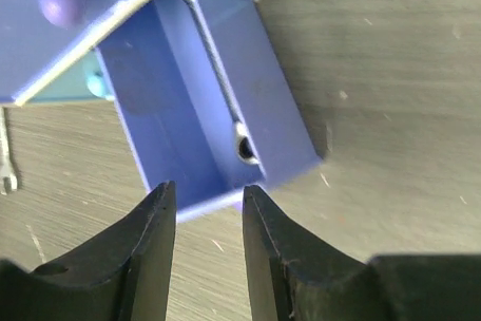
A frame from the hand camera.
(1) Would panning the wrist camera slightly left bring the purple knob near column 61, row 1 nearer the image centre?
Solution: yes
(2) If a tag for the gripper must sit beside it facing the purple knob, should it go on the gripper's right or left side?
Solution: left
